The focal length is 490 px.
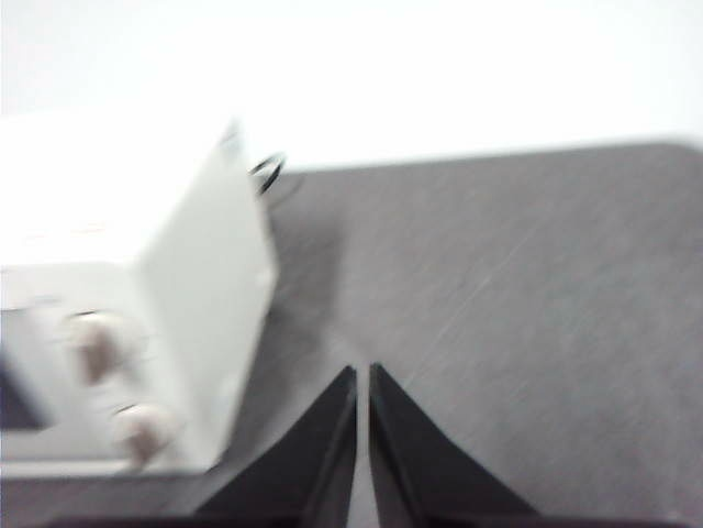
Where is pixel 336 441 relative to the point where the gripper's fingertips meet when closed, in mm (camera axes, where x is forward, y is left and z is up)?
(-39, 5, -1)

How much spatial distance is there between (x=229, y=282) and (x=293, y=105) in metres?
0.41

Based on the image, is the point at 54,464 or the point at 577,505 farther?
the point at 54,464

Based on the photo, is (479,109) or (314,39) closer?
(314,39)

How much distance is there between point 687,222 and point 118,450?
0.60m

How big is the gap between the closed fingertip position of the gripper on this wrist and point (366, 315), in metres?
0.36

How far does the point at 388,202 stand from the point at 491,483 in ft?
1.93

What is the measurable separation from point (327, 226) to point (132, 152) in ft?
1.01

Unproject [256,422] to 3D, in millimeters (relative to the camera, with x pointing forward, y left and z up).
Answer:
(393, 82, -127)

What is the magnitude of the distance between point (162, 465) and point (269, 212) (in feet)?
1.25

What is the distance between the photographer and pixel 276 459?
7.9cm

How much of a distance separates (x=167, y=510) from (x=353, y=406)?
309 millimetres

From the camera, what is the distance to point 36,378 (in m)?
0.30

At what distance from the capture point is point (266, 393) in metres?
0.42

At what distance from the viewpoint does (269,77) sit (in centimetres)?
65.8

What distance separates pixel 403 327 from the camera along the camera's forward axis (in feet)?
1.52

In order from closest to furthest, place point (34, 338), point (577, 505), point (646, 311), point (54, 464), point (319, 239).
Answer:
1. point (34, 338)
2. point (577, 505)
3. point (54, 464)
4. point (646, 311)
5. point (319, 239)

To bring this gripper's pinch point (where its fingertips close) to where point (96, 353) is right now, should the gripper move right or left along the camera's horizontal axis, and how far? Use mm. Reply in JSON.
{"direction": "left", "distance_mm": 134}

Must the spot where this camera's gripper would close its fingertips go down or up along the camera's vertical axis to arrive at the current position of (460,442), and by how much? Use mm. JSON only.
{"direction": "down", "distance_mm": 102}

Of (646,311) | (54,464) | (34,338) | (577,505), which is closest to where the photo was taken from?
(34,338)

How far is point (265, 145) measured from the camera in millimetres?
717

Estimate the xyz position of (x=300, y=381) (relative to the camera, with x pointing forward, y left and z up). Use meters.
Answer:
(0.423, 0.051, -0.101)

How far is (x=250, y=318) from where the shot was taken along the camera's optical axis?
39.4 centimetres

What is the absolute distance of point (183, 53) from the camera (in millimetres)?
637

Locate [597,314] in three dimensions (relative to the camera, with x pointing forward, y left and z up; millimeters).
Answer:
(457, -217, -47)

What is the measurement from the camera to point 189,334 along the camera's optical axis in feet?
0.93

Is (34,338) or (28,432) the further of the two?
(28,432)
